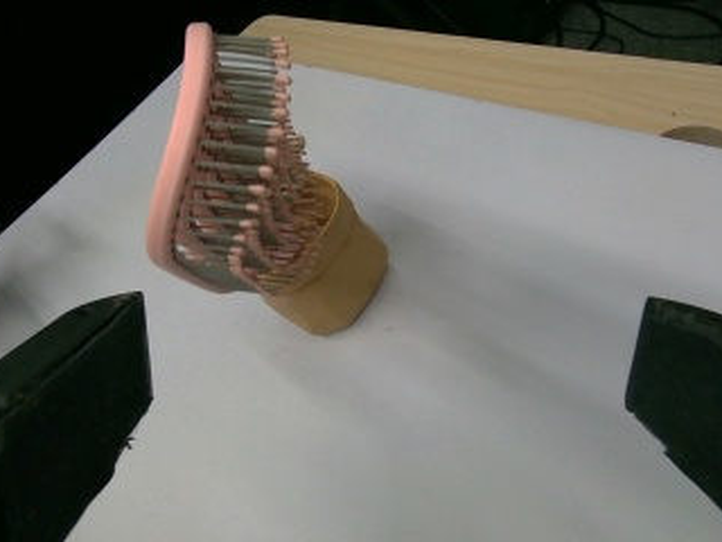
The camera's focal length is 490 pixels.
Along the optical axis, what's the offset from the point at (77, 344) to the point at (459, 491)? In centimetres, please. Approximately 17.5 centimeters.
The point at (596, 439) is how far from the camera? In centimetres, please. Approximately 23.7 centimeters.
how far away is the point at (373, 32) from the point at (77, 344)
In centimetres, please. Approximately 54.7 centimeters.
